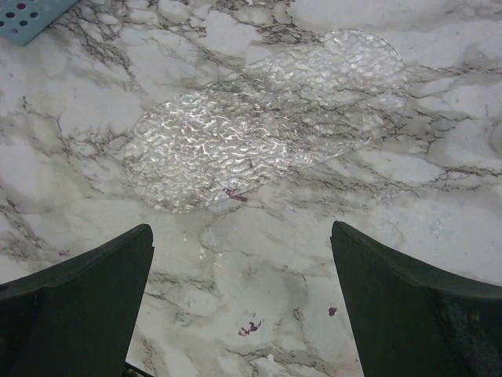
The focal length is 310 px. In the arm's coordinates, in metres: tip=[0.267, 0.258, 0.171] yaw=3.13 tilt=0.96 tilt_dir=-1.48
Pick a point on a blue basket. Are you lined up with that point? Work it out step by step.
Blue basket: at (23, 17)
Where the gripper would land, going straight down: (272, 223)
Error right in the picture ≈ -0.255 m
Error up in the picture ≈ 0.219 m
Picture right, in the arm's axes = (cos(yaw), sin(yaw)) = (cos(3.13), sin(3.13)) = (-1.000, 0.012)
Picture up, in the arm's axes = (-sin(yaw), cos(yaw)) = (-0.012, -1.000)
Move = error right · picture right + error up · picture up = -0.255 · (-1.000, 0.012) + 0.219 · (-0.012, -1.000) = (0.252, -0.222) m
Goal = tip + move = (0.267, 0.258) + (0.252, -0.222) = (0.519, 0.036) m
Distance to move = √(0.252² + (-0.222)²) = 0.336 m
Lined up (within 0.02 m)? 0.336 ≥ 0.02, so no
